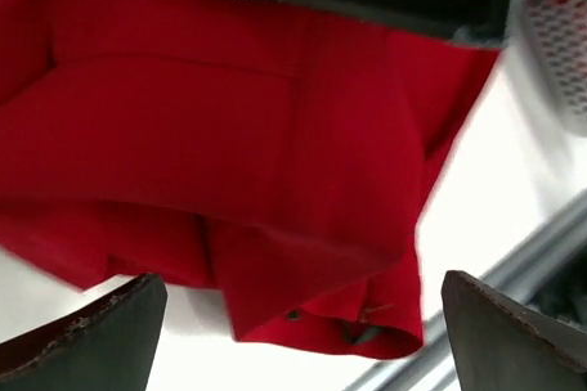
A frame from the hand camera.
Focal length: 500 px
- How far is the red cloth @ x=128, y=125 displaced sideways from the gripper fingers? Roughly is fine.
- Around 6 cm left.
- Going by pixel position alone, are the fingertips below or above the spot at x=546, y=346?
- In the 2D image, the fingertips are above the spot at x=546, y=346.
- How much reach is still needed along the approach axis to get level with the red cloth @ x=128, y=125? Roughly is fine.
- 7 cm forward.
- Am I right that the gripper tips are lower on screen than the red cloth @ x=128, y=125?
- Yes.
